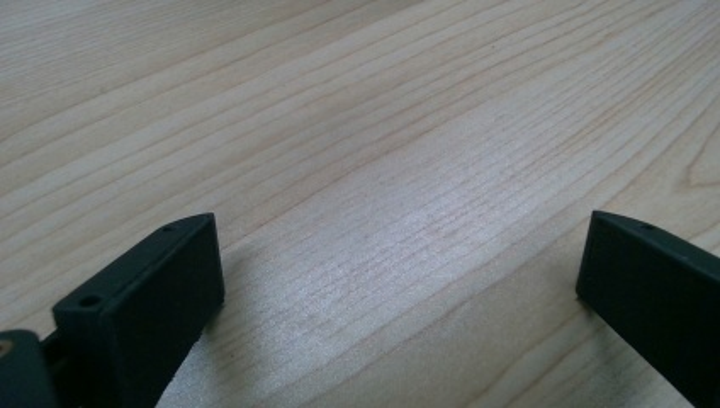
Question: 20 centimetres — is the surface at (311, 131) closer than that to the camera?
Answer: Yes

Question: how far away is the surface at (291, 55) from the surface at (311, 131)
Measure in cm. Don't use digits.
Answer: Four centimetres

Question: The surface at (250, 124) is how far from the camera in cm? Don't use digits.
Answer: Fourteen centimetres

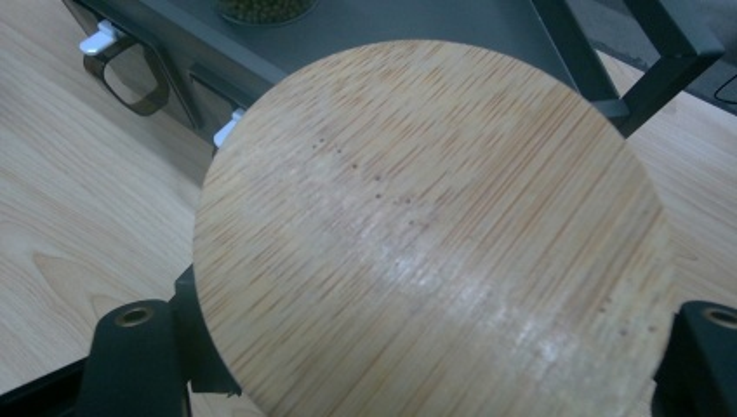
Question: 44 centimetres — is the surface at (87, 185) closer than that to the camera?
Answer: Yes

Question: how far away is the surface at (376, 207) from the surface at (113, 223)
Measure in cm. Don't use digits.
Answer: Twenty-eight centimetres

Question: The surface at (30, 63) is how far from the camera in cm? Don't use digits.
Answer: Thirty-three centimetres

